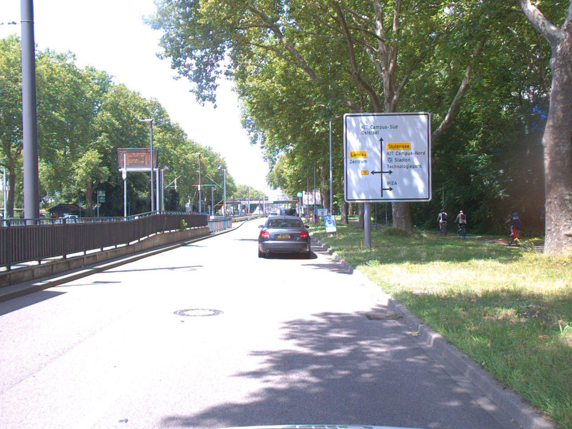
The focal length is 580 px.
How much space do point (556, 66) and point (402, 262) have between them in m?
5.85

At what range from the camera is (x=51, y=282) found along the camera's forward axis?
39.1ft

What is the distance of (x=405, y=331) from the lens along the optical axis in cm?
769

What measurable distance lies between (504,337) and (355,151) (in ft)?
52.8

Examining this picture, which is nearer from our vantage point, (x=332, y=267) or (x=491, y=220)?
(x=332, y=267)

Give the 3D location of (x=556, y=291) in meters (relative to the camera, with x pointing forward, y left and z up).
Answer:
(9.14, -4.31, -1.18)

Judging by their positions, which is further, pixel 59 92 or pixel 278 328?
pixel 59 92

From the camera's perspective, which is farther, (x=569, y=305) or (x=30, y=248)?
(x=30, y=248)

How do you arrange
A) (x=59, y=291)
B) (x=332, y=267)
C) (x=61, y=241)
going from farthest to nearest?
(x=332, y=267), (x=61, y=241), (x=59, y=291)

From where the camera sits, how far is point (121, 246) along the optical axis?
19.7m

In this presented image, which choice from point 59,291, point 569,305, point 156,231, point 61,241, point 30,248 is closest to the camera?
point 569,305

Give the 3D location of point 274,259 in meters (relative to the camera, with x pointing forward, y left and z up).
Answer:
(19.92, 0.40, -1.47)

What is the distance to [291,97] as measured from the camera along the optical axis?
3317cm

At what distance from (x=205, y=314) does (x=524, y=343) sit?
492cm

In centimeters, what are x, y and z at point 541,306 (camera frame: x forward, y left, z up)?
(781, -347, -120)

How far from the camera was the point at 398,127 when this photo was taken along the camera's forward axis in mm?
21814

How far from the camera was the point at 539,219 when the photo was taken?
167 feet

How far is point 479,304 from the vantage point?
8.28 m

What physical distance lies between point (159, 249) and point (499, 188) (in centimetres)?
3062

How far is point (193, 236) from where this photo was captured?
32.4m

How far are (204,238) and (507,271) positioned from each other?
75.9 feet

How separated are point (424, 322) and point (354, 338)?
1.08 metres

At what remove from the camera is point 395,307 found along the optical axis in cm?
950
